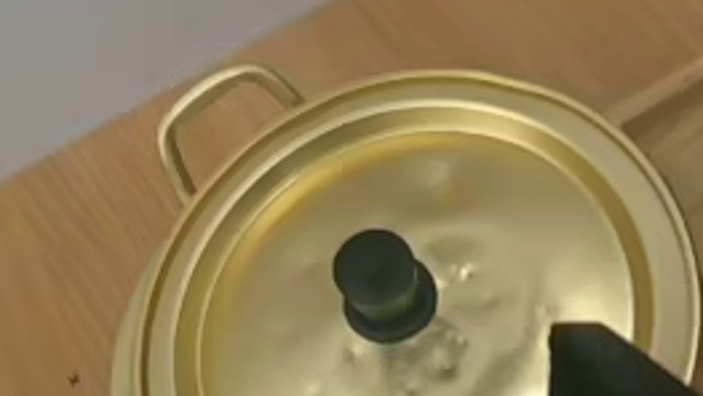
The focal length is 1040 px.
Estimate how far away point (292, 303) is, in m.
0.316
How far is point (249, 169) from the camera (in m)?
0.352
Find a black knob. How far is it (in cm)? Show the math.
Position in the image: (386, 287)
Edge pixels: (345, 241), (416, 332)
Apparent size = sqrt((416 - 345)^2 + (332 - 241)^2) = 115 px
True size ≈ 3.3 cm
Distance = focal length * true size / apparent size = 1040 * 3.3 / 115 = 29.8 cm
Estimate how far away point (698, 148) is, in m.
0.389
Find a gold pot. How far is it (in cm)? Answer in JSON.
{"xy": [332, 378], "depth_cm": 29.7}
